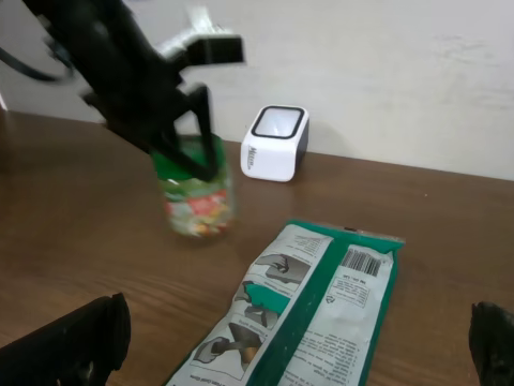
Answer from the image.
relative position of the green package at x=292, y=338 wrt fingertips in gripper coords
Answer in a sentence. You'd move 0 mm to the right, 149 mm down and 130 mm forward.
